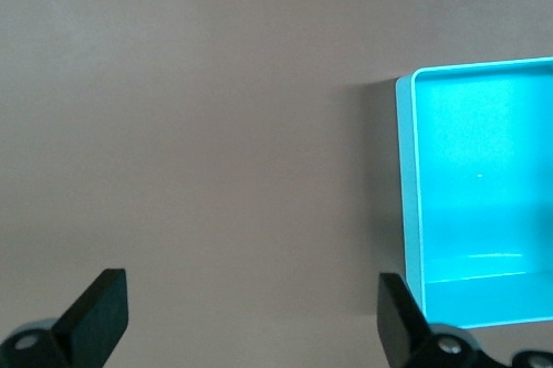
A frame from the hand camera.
claw tip to the bin seen at 406,177 distance (cm) = 43.0
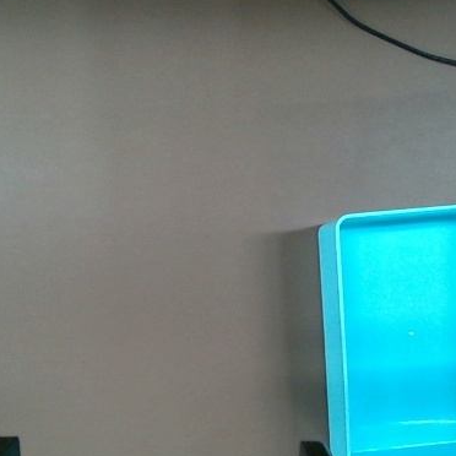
claw tip to the turquoise bin seen at 329,335 distance (cm) = 43.7
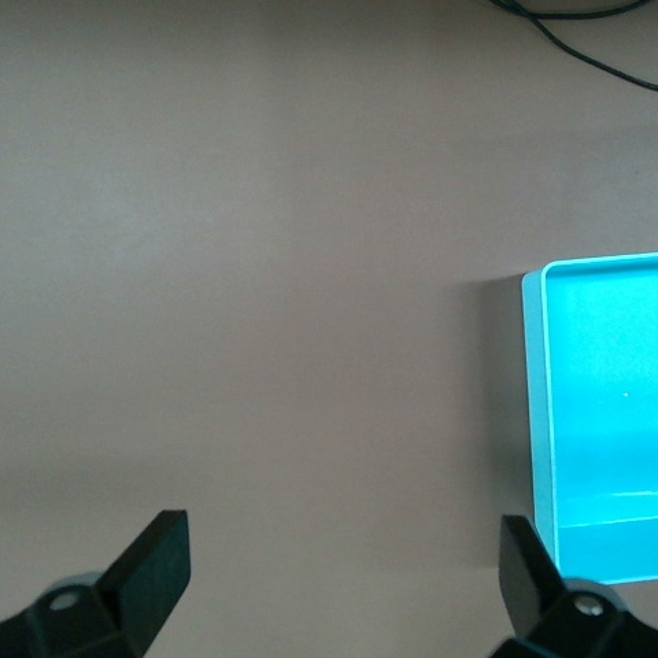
claw tip to the turquoise bin seen at 535,413 distance (cm) = 43.6
